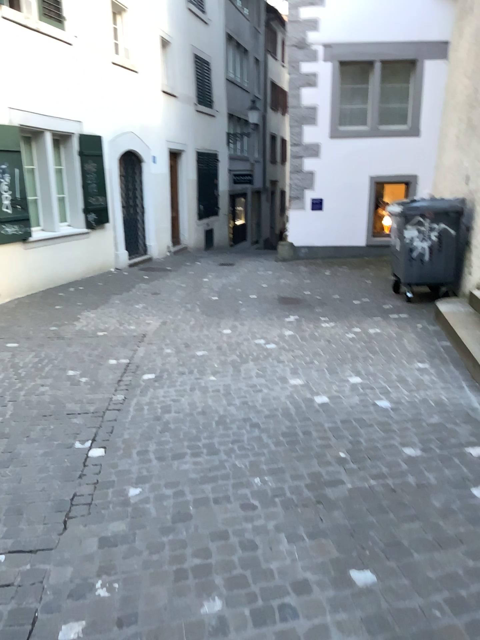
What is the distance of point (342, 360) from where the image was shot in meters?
4.84

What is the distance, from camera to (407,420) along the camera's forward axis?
346 centimetres

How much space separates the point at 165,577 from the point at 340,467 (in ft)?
3.85

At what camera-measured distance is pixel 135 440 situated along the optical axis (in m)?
3.48

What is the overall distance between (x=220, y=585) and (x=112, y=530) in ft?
2.21

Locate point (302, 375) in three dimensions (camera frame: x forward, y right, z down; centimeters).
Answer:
(453, 54, 53)

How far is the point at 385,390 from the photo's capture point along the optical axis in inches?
159

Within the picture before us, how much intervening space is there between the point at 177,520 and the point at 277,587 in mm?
681

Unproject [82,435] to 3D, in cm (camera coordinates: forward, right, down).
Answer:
(359, -105, 82)

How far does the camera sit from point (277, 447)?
3.22 meters

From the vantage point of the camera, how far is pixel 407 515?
240cm

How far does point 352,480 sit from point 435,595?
885mm

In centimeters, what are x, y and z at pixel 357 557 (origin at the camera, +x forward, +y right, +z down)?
(212, 47, 97)

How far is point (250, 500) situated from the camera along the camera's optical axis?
8.66ft

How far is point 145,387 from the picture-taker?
14.7 feet

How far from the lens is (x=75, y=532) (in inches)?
96.9

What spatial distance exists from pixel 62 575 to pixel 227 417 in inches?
69.0
